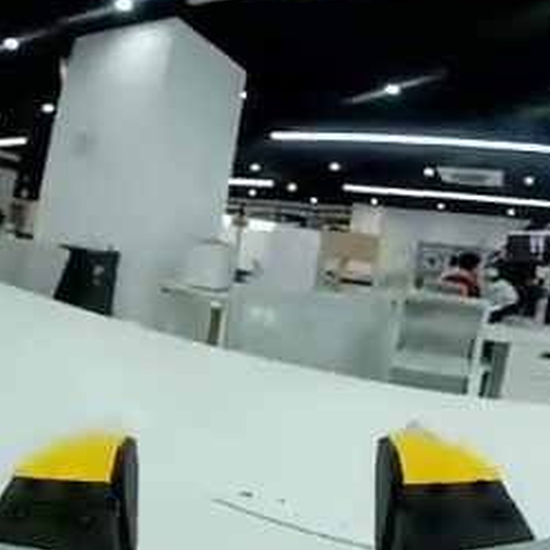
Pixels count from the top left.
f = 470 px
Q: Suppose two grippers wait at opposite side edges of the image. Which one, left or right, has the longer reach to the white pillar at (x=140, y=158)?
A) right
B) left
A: A
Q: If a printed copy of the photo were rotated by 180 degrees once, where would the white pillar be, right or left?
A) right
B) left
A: A
